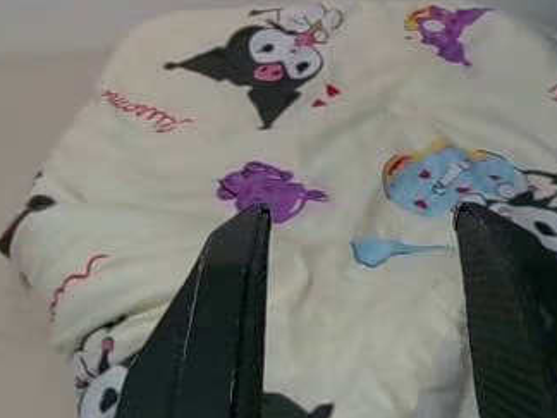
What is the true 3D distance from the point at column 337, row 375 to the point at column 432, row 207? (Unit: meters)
0.272 m
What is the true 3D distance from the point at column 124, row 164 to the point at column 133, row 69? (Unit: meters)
0.211 m
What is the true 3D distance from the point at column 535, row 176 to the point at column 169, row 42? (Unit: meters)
0.538 m
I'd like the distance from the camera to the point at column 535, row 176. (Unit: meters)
0.699 m
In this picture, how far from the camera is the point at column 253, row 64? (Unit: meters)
0.921 m
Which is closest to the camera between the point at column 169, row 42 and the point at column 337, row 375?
The point at column 337, row 375
